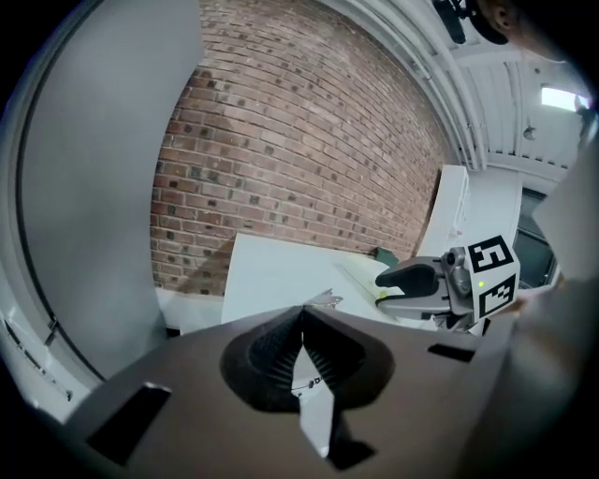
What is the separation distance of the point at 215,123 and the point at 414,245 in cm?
197.6

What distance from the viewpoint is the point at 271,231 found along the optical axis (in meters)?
0.703

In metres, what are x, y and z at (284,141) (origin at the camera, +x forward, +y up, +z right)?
(0.574, 0.452, -0.076)

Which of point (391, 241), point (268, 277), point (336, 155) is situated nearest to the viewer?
point (268, 277)

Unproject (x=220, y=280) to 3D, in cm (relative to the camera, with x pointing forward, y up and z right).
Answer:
(68.2, -21.9, -43.4)

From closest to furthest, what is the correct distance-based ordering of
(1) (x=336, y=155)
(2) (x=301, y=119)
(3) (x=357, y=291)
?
1. (3) (x=357, y=291)
2. (2) (x=301, y=119)
3. (1) (x=336, y=155)

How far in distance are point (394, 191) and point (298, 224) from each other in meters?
0.823

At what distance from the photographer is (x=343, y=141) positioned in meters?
0.674

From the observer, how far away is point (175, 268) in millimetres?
570

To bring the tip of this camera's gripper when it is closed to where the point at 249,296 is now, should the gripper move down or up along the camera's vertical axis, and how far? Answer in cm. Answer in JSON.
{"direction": "down", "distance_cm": 6.8}

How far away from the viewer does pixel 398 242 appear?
1194 mm

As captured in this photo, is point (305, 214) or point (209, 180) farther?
point (305, 214)

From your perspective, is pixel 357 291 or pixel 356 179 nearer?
pixel 357 291

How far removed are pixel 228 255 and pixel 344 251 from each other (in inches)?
28.31

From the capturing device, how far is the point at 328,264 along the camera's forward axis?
602 millimetres

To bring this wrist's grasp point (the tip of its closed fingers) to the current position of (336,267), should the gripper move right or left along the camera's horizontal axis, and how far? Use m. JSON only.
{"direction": "right", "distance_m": 0.144}

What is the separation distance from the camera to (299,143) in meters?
0.601

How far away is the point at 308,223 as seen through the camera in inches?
30.09

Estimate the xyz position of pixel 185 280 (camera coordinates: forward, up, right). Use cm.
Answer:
(60.8, -21.5, -60.9)

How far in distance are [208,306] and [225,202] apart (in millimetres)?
556

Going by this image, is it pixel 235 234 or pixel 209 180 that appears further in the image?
pixel 235 234

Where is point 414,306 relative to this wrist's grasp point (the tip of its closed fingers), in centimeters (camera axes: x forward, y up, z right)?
(3.3, -3.3, 13.6)

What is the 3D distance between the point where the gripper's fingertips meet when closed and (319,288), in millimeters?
300

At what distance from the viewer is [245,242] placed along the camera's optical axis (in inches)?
22.00

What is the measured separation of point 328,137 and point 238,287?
0.781 m

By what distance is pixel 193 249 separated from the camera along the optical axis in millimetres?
581
